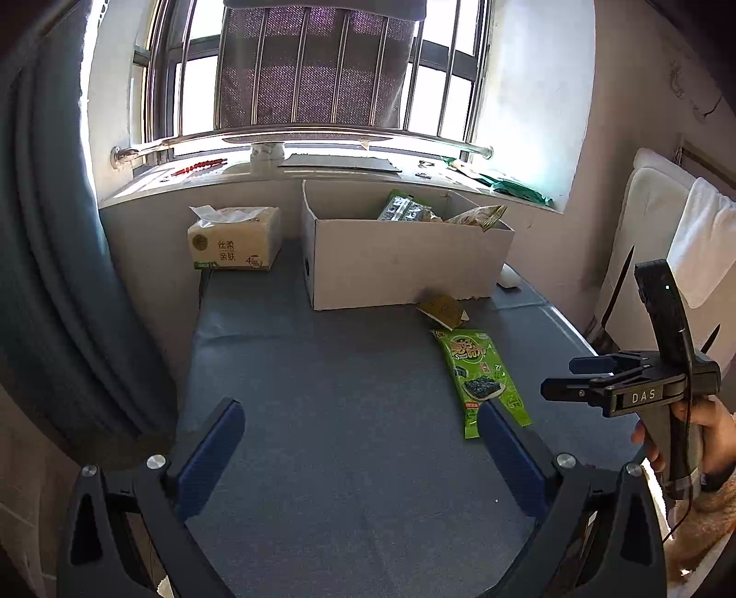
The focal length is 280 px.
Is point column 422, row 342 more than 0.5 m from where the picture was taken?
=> Nope
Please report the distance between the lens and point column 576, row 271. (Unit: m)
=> It's 0.829 m away.
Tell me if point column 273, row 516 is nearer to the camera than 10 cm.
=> Nope
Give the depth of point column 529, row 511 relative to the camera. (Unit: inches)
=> Close to 2.3 in.
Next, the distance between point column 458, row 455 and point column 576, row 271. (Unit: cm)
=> Roughly 98.3 cm in a straight line.
